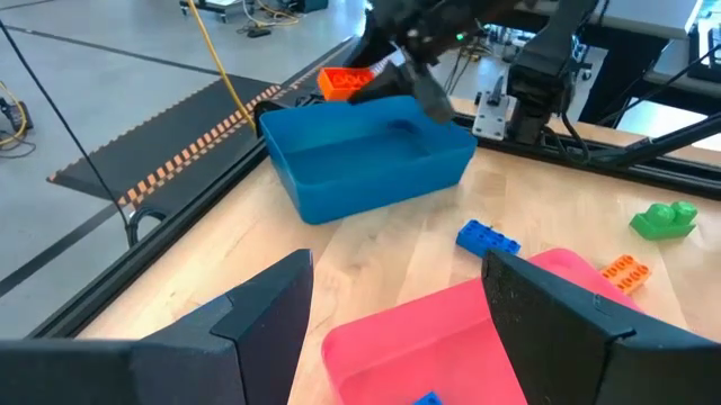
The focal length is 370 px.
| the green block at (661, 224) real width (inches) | 2 |
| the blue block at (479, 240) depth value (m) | 0.41 |
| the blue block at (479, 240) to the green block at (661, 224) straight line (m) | 0.24 |
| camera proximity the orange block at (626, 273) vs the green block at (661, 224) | orange block |
